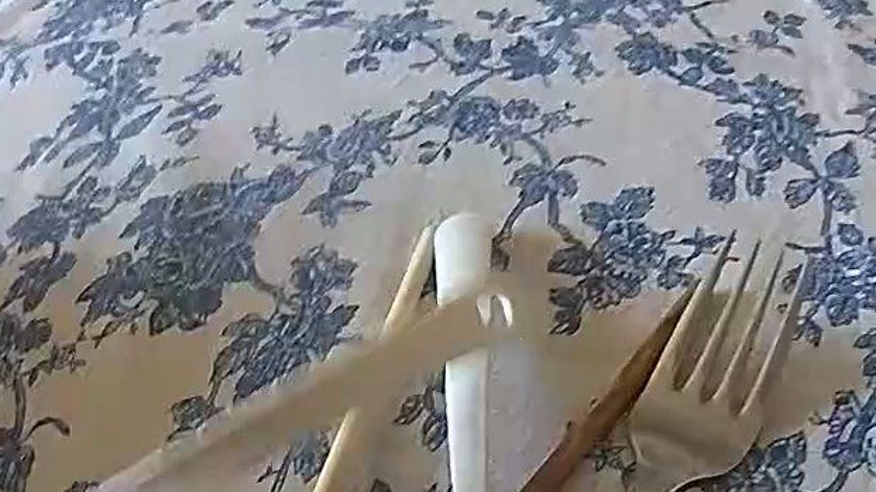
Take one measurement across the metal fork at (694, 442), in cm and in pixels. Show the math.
Actual span ≈ 2.6 cm
Edges: (632, 409), (737, 465)
Apparent span = √((737 - 632)² + (465 - 409)²) = 119 px
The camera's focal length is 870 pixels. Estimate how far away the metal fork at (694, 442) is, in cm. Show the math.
Depth = focal length · actual span / apparent span = 870 · 2.6 / 119 = 19.0 cm
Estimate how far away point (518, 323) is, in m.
0.205
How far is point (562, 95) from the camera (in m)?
0.266
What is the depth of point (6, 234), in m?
0.252
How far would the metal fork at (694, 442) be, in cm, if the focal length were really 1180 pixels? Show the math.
Depth = focal length · actual span / apparent span = 1180 · 2.6 / 119 = 25.8 cm
